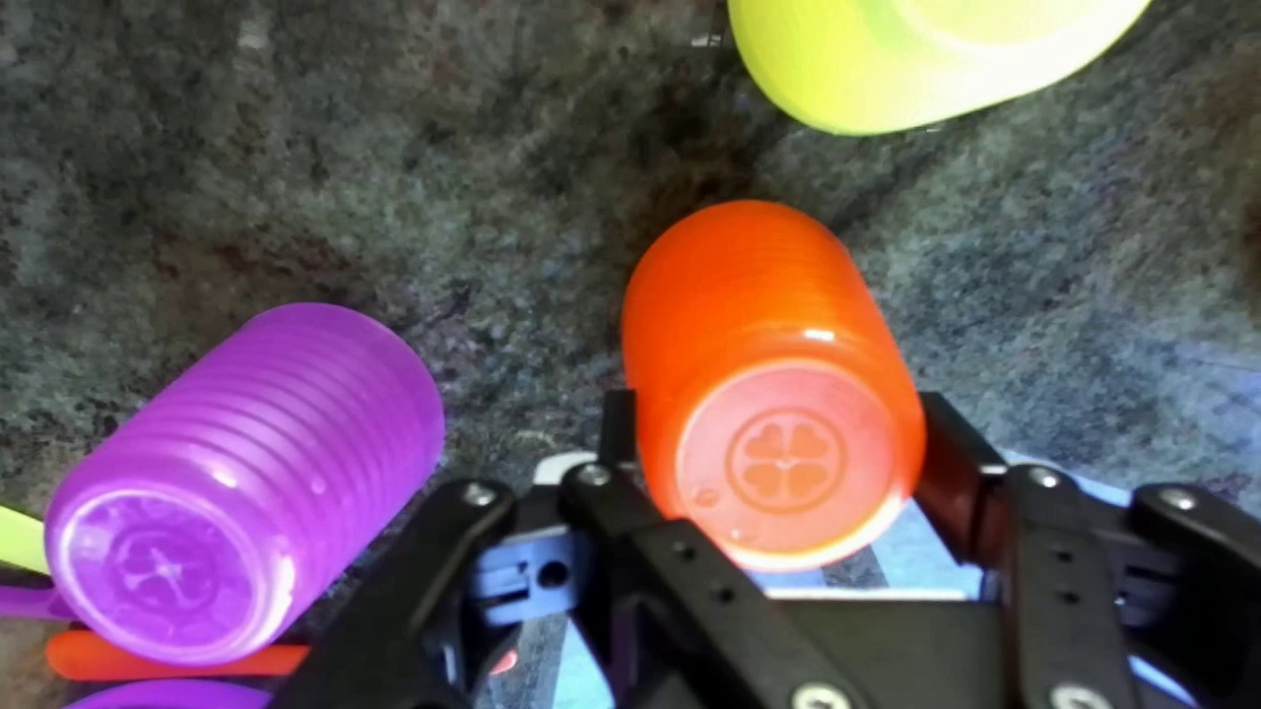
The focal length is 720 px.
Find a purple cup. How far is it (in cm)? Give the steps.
Pixel: (275, 433)
Endpoints: (136, 414), (322, 592)
Span in the image = √((322 − 136)² + (592 − 414)²) = 257 px
Physical span ≈ 5.9 cm
Depth = focal length × physical span ÷ span in the image = 720 × 5.9 ÷ 257 = 16.5 cm
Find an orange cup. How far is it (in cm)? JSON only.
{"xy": [729, 285], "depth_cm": 16.3}
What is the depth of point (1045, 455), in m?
0.235
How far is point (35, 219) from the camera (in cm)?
21.7
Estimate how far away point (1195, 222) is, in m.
0.208
